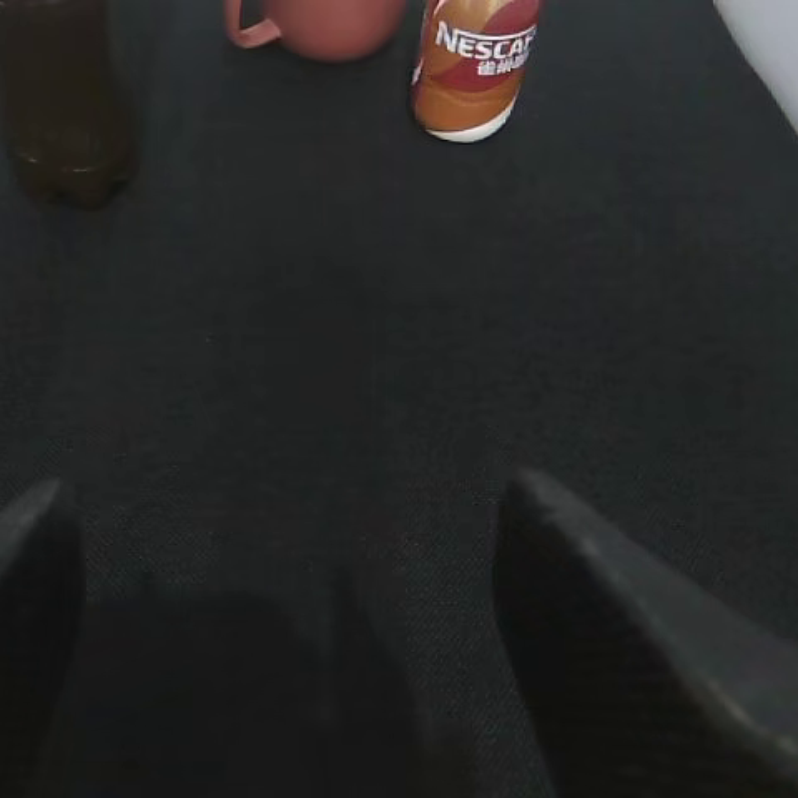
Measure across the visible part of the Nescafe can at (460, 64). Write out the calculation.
Physical span: about 4.9 cm
Opposite edges: (418, 57), (524, 76)
Apparent span = sqrt((524 - 418)^2 + (76 - 57)^2) = 108 px
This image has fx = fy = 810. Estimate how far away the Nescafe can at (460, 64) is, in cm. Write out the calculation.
Distance = focal length * physical span / apparent span = 810 * 4.9 / 108 = 36.8 cm
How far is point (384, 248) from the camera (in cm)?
34.1
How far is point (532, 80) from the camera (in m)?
0.41
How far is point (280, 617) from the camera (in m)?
0.25
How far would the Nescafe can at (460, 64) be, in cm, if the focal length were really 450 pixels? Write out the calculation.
Distance = focal length * physical span / apparent span = 450 * 4.9 / 108 = 20.4 cm
